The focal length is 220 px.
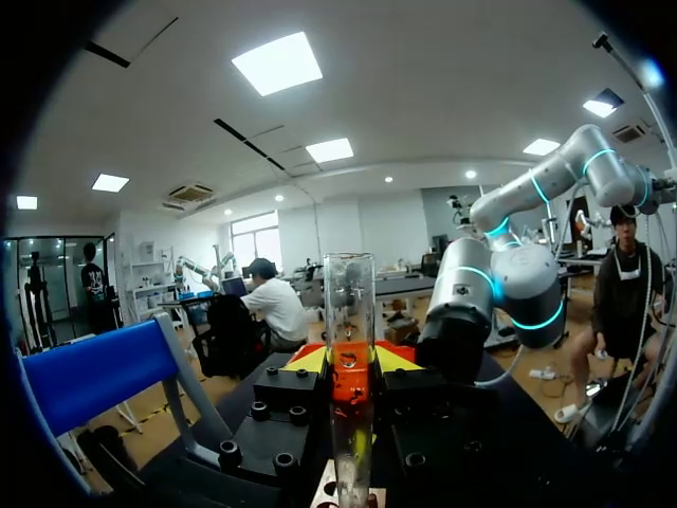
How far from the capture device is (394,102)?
6.311 ft

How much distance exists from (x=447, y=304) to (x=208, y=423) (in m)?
0.345

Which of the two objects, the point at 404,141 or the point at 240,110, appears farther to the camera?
the point at 404,141

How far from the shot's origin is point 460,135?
2.641 meters

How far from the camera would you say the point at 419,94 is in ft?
5.788

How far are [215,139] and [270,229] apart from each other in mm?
3362

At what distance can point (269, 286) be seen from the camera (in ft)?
5.912

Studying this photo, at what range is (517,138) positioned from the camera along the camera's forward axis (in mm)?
2385

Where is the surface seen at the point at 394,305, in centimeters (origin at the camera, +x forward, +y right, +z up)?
(398.8, 80.4, -72.7)

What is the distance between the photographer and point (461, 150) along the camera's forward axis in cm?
315.3

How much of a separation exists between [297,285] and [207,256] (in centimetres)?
400.3

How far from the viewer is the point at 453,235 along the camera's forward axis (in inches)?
199.51

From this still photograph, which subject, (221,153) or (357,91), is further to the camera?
(221,153)

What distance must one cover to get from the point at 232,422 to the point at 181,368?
254 mm

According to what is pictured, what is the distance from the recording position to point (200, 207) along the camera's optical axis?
12.717 ft

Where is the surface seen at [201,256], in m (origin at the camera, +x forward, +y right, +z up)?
(4.763, -3.718, 0.217)

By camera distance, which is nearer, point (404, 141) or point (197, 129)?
point (197, 129)
